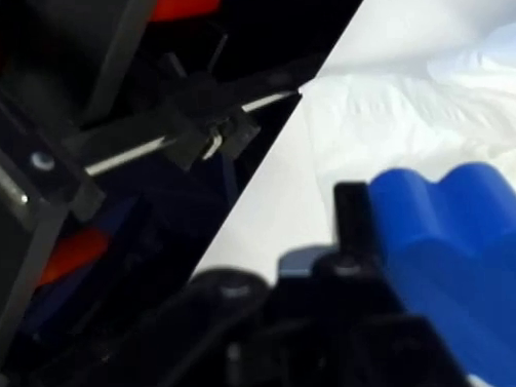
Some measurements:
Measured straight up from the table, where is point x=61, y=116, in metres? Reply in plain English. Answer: Point x=61, y=116 is 0.148 metres above the table.
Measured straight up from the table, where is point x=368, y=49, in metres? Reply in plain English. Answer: Relative to the table, the height of point x=368, y=49 is 0.000 metres.
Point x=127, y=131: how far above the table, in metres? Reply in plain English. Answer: Measured up from the table, point x=127, y=131 is at 0.131 metres.
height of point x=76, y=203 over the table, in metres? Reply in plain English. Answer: Measured up from the table, point x=76, y=203 is at 0.179 metres.
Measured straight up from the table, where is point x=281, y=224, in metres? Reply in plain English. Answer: Relative to the table, the height of point x=281, y=224 is 0.000 metres.
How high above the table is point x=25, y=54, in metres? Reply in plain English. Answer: Point x=25, y=54 is 0.148 metres above the table.
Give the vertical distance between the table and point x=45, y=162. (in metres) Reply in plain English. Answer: Relative to the table, the height of point x=45, y=162 is 0.181 metres.
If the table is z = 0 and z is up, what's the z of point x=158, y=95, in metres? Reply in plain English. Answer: Point x=158, y=95 is 0.103 metres above the table.
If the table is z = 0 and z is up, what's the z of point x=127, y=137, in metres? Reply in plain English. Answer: Measured up from the table, point x=127, y=137 is at 0.133 metres.
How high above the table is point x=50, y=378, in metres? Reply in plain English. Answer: Point x=50, y=378 is 0.095 metres above the table.
